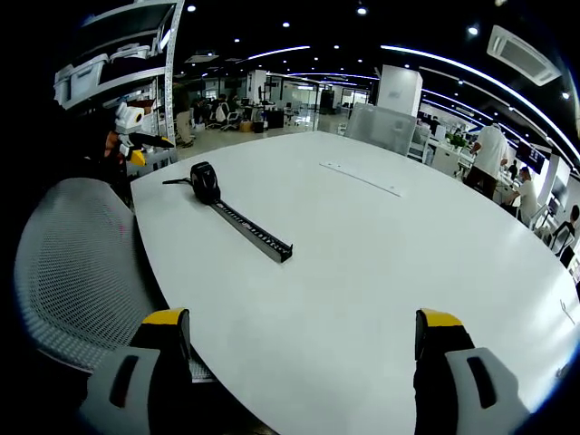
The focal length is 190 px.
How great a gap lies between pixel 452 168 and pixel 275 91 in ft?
18.491

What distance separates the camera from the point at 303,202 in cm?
43.7

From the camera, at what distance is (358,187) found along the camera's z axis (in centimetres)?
53.3

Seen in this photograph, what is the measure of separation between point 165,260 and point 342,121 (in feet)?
19.926

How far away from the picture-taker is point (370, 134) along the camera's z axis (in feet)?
3.653

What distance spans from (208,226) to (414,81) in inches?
223.48

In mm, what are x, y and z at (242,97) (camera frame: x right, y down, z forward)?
(-1862, -4291, 5383)

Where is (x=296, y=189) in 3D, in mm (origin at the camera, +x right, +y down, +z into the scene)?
(0, -84, 486)

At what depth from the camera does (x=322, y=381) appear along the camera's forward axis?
0.154 metres

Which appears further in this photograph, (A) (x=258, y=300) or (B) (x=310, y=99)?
(B) (x=310, y=99)

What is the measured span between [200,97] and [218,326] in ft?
23.628

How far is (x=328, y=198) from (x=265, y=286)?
0.281 m

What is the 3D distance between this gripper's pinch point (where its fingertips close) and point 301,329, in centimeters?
10.5

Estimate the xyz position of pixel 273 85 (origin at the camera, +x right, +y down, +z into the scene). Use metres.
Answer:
(-0.795, -4.610, 5.242)

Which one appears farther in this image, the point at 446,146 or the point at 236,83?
the point at 236,83

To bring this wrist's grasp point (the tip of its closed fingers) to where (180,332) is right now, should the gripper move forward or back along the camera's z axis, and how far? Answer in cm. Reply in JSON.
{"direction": "back", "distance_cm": 5.1}

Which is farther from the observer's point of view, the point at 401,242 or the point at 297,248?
the point at 401,242

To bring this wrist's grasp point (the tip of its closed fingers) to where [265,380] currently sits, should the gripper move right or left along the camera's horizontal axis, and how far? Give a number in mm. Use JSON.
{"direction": "left", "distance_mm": 37}

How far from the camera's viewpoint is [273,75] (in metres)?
5.169

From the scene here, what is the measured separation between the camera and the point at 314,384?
151mm

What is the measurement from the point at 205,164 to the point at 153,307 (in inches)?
12.39

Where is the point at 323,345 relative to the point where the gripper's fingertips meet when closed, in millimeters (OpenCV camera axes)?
(27, 81, 65)

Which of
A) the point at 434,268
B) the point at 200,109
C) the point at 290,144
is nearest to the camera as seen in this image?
the point at 434,268

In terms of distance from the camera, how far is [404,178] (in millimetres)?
647

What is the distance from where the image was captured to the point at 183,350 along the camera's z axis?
6.6 centimetres

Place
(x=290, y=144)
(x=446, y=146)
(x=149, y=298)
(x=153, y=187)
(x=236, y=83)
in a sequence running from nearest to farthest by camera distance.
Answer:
(x=149, y=298), (x=153, y=187), (x=290, y=144), (x=446, y=146), (x=236, y=83)

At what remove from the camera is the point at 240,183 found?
499 millimetres
